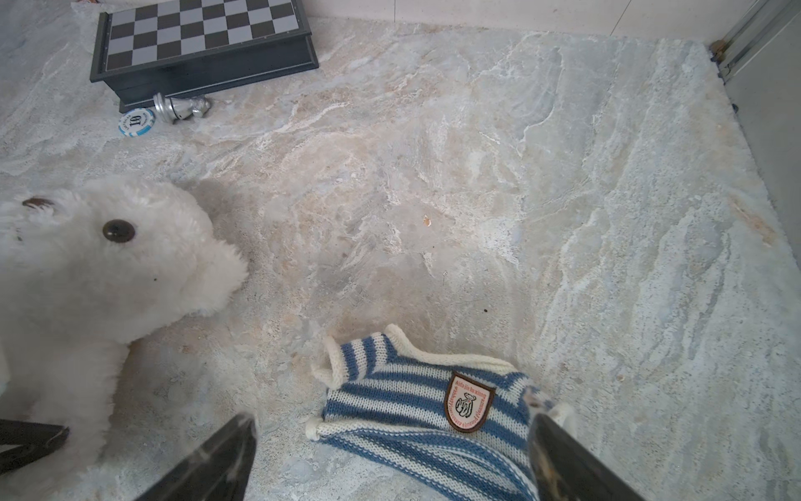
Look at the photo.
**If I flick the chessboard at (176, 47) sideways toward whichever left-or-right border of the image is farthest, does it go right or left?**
right

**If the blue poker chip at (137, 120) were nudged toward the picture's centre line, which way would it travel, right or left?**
right

